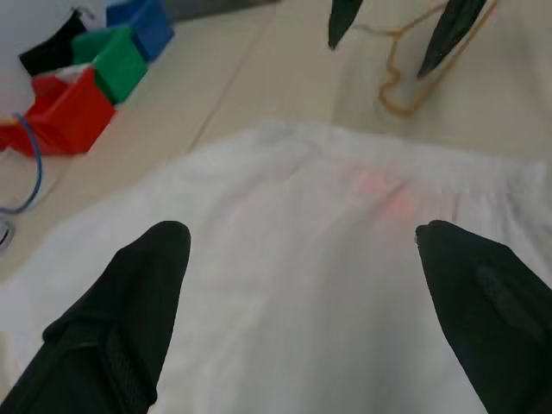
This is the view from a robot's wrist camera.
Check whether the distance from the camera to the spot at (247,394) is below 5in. No
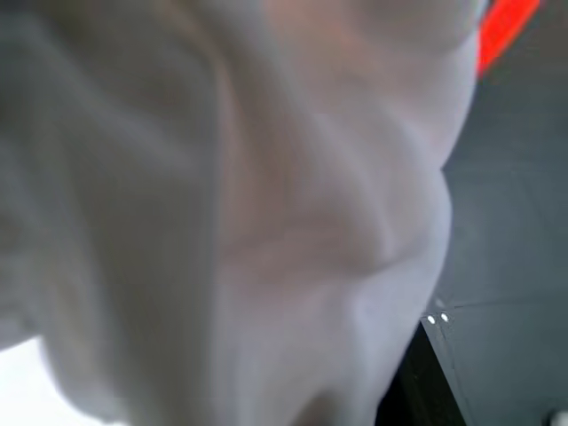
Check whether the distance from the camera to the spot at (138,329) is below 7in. Yes
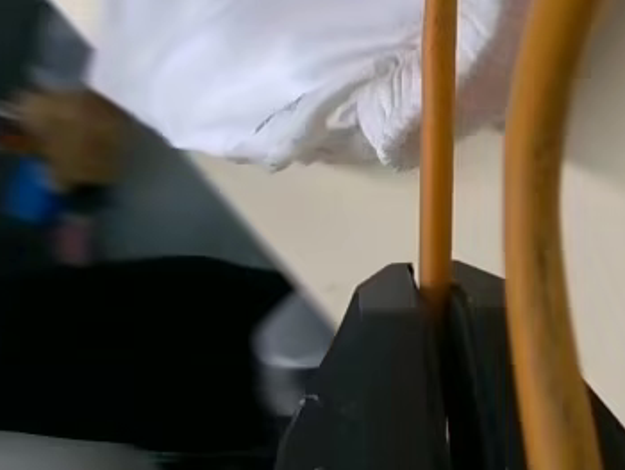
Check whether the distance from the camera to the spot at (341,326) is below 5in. Yes
